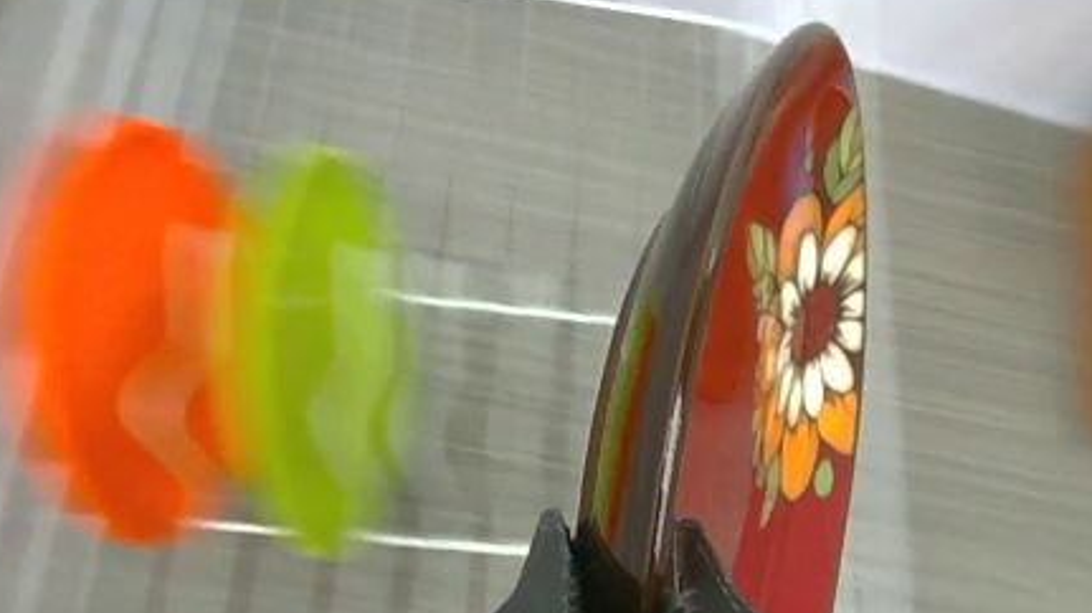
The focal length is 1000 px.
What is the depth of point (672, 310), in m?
0.118
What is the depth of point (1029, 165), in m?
0.577
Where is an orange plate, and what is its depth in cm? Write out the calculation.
Position in the image: (130, 231)
Edges: (115, 537), (129, 119)
Span in the image = sqrt((129 - 115)^2 + (537 - 119)^2) = 418 px
Real span ≈ 13.8 cm
Distance from the camera = focal length * real span / span in the image = 1000 * 13.8 / 418 = 33.0 cm
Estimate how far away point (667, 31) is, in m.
0.550
